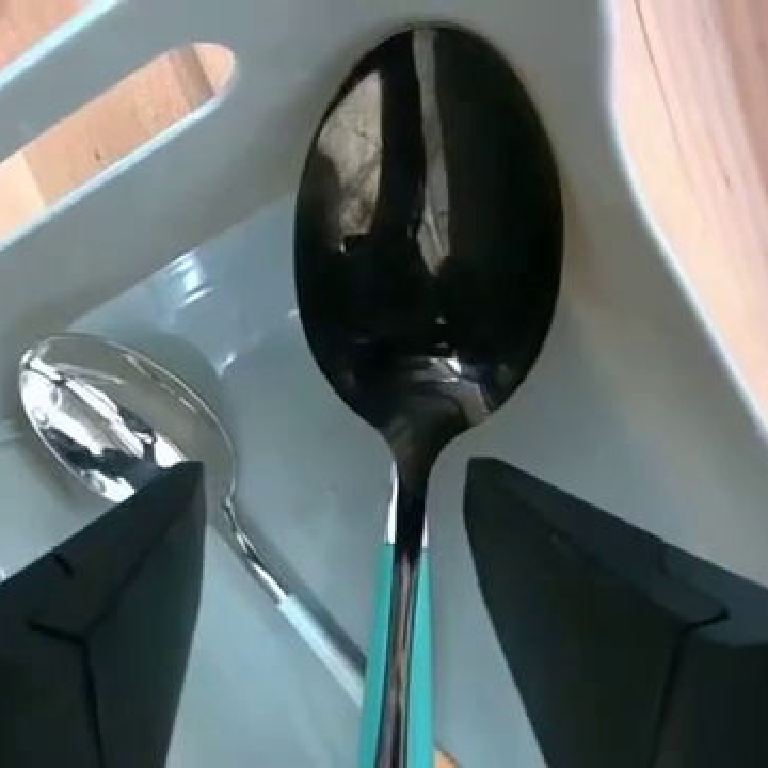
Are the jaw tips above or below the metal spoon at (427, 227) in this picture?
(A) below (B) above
(A) below
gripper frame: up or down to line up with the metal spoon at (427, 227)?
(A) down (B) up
(B) up
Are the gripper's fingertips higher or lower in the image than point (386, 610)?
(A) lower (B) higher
(B) higher
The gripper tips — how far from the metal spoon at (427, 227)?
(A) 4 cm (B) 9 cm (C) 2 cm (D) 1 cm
(A) 4 cm
